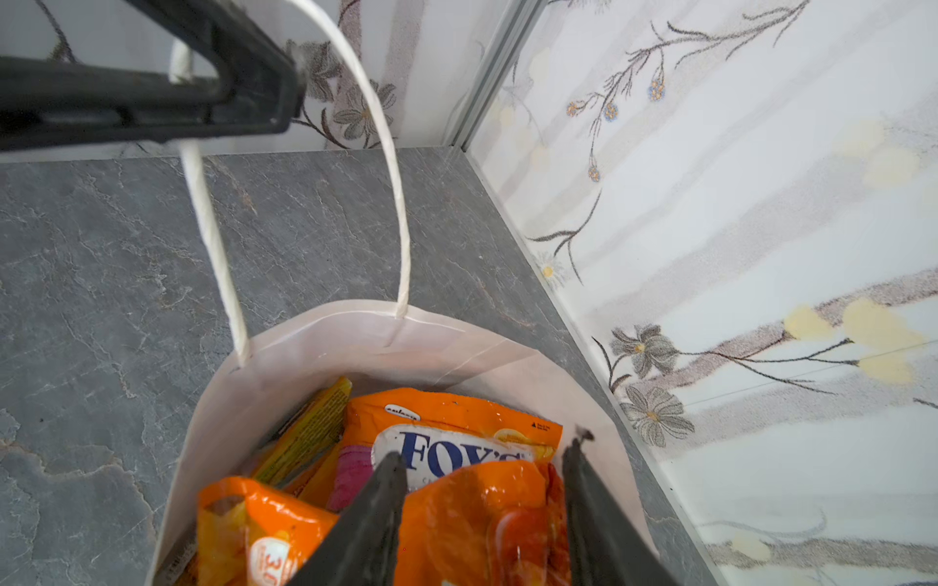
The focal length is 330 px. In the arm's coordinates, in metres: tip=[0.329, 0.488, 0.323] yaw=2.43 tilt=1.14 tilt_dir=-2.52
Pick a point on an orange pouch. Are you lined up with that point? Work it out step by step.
Orange pouch: at (447, 432)
Spot straight below the gripper: (332, 515)
Error right in the image ≈ 0.034 m
Error up in the image ≈ 0.034 m
Image right, in the arm's axes = (cos(yaw), sin(yaw)) = (cos(2.43), sin(2.43)) = (-0.757, 0.653)
Image up, in the arm's axes = (-sin(yaw), cos(yaw)) = (-0.653, -0.757)
Move = error right × image right + error up × image up = 0.034 × (-0.757, 0.653) + 0.034 × (-0.653, -0.757) = (-0.048, -0.004) m
New position = tip + move = (0.329, 0.488) + (-0.048, -0.004) = (0.281, 0.484) m
Distance to move = √((-0.048)² + (-0.004)²) = 0.048 m
Lined up (within 0.02 m)? 0.048 ≥ 0.02, so no
